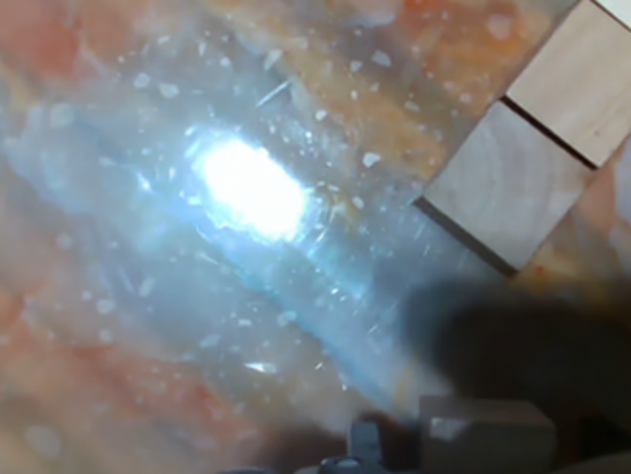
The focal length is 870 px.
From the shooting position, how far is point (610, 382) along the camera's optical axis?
0.235m

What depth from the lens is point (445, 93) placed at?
0.237 m

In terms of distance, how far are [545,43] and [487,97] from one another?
3.0 cm

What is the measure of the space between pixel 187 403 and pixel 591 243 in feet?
0.388

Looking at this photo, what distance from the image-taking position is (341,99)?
0.238 meters

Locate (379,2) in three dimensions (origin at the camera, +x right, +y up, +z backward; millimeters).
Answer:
(18, 64, -238)

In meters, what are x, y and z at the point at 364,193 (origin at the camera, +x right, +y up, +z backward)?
(0.013, 0.012, -0.237)

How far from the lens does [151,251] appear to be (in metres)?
0.238

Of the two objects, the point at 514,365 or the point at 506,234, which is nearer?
the point at 506,234

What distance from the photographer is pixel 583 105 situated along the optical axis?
0.207m

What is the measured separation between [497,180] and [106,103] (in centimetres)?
10.8

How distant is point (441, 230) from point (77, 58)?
0.361ft

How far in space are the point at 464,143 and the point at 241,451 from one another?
10.2cm

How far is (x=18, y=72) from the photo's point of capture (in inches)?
9.45

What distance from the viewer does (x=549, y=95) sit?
8.15 inches

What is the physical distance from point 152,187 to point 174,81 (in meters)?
0.030

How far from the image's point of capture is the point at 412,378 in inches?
9.30

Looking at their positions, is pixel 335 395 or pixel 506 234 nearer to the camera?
pixel 506 234

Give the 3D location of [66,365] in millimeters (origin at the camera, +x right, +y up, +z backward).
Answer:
(-68, -35, -238)

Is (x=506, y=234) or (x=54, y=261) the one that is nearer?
(x=506, y=234)

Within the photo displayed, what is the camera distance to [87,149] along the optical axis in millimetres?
239
